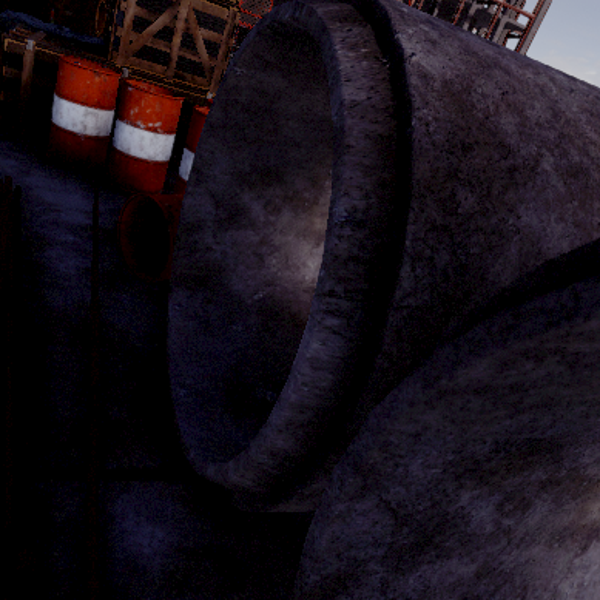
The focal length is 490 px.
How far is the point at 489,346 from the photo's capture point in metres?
0.65

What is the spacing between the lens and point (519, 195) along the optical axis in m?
1.14

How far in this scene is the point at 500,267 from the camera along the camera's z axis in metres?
1.11

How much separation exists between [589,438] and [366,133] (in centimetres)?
75

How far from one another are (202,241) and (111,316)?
0.68 m

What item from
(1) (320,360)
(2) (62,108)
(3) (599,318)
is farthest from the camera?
(2) (62,108)

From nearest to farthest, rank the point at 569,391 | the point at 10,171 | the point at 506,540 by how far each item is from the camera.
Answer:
1. the point at 569,391
2. the point at 506,540
3. the point at 10,171

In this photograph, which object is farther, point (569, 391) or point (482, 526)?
point (482, 526)

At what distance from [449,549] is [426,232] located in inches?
26.4

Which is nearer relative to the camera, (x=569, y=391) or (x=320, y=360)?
(x=569, y=391)

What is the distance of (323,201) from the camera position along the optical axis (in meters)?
2.58

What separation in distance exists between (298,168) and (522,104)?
131 cm

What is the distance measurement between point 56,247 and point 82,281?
0.44 metres

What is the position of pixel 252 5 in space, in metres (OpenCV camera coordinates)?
(-4.32, -25.97, 42.67)

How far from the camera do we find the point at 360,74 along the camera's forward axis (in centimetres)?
111

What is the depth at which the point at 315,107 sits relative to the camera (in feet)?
6.98

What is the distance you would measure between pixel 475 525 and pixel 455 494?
13 centimetres

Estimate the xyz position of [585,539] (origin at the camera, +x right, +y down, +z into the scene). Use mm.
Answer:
(682, 577, 1284)

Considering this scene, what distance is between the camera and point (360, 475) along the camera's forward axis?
2.88 ft

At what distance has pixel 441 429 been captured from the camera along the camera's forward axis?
851 millimetres

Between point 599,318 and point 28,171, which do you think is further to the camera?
point 28,171

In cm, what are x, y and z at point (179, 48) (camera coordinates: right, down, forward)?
(-130, -270, 514)

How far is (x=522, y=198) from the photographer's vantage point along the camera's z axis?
1143 mm
